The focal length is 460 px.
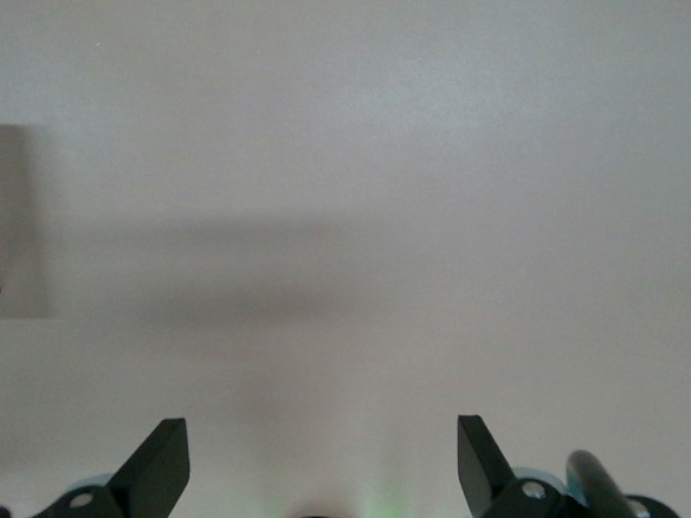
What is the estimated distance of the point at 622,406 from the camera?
0.632m

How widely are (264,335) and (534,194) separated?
0.397m

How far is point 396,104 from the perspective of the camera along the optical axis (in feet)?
1.809

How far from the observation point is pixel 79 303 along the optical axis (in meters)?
0.622

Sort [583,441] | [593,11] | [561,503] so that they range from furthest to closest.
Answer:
1. [583,441]
2. [593,11]
3. [561,503]

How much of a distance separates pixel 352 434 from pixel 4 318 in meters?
0.508

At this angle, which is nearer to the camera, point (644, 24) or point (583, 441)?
point (644, 24)

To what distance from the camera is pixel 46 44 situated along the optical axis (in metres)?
0.548

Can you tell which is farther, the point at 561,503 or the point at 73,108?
the point at 73,108

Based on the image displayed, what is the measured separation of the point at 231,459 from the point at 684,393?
0.650 meters

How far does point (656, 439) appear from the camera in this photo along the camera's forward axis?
64.2 cm

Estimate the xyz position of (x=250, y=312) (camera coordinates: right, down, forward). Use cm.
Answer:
(-12.8, 7.2, 61.8)

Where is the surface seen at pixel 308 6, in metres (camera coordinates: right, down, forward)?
(-0.043, -0.295, 0.530)

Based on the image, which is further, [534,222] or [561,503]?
[534,222]

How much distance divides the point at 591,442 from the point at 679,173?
387 mm

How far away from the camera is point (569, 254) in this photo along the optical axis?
0.586m

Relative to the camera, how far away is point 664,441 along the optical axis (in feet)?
2.107

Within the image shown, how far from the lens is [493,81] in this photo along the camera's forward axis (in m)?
0.542

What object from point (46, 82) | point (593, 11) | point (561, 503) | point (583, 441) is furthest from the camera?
point (583, 441)

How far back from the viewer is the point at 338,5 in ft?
1.735

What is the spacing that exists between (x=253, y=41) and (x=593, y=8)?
398 millimetres

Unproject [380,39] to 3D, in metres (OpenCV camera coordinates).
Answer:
(0.041, -0.259, 0.536)

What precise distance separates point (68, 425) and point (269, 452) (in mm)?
294
